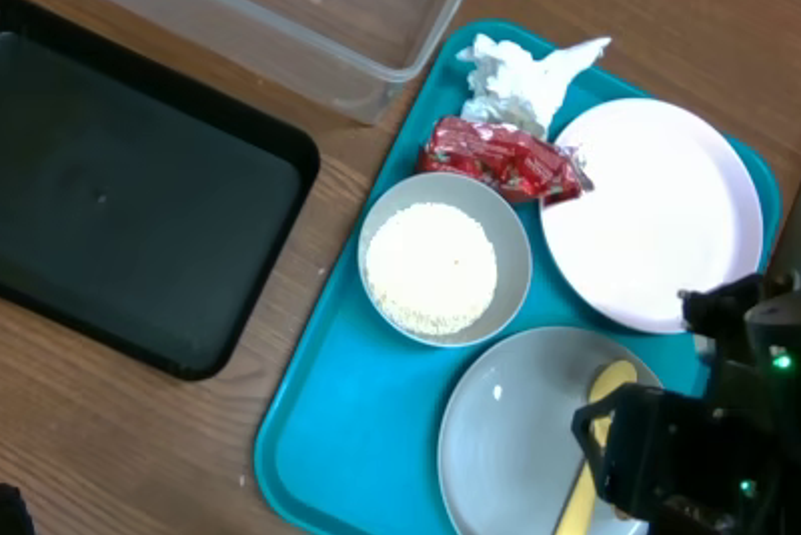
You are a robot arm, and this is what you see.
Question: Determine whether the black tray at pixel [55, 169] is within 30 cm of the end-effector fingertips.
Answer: no

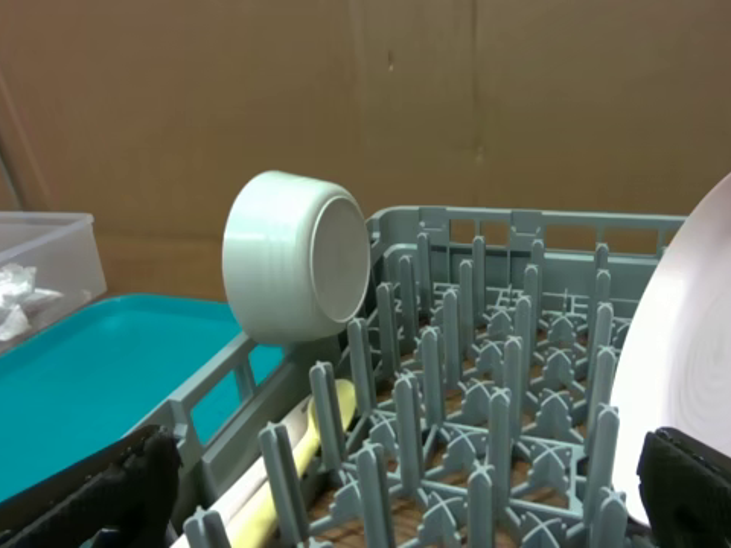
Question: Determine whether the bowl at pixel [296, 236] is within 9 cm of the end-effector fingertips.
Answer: no

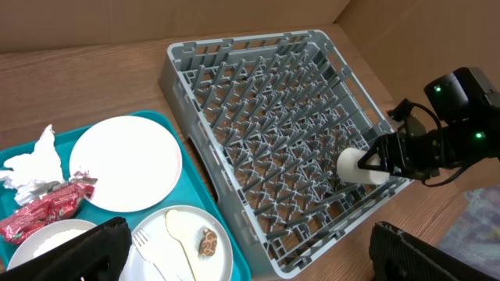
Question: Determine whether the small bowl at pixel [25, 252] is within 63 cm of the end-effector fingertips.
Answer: yes

